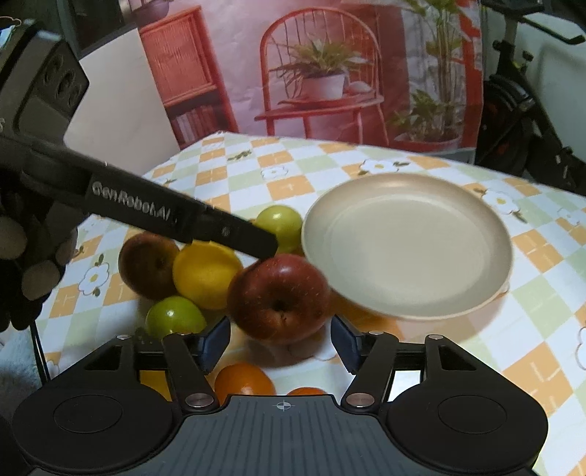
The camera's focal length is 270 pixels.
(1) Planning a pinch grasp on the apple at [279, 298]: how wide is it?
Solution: 5.3 cm
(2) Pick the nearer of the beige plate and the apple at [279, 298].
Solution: the apple
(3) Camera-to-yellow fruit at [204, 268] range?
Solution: 19.9 cm
